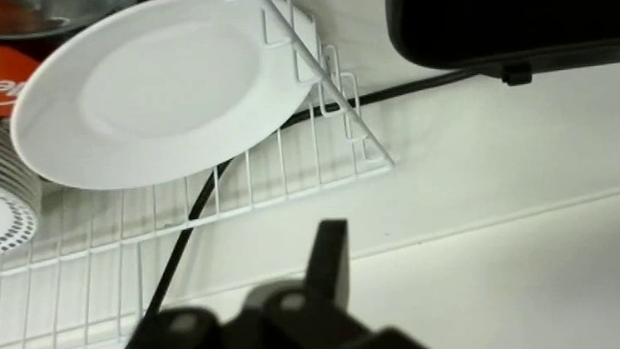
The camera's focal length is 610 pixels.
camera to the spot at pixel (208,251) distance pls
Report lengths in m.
0.613
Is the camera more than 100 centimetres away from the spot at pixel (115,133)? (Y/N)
N
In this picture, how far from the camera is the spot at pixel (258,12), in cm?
44.8
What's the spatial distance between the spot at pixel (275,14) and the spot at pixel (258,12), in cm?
11.9
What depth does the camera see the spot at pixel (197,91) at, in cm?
51.6
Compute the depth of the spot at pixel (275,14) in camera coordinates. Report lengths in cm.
33.4
